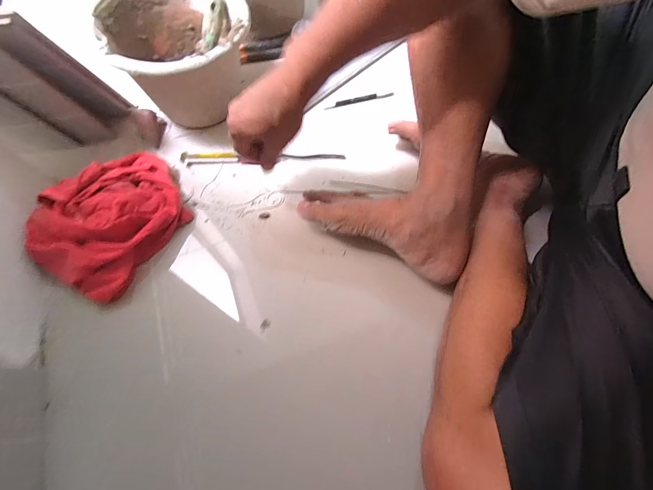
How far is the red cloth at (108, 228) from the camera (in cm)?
48.4
